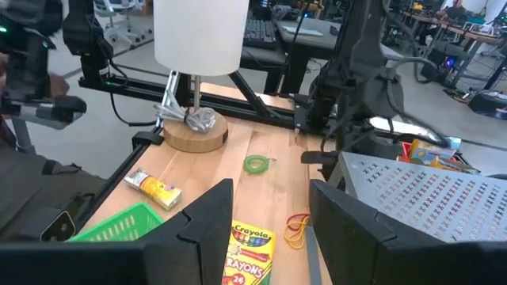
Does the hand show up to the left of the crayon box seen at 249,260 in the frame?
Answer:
No.
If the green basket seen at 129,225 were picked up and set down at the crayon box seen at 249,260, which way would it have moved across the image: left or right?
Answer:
right
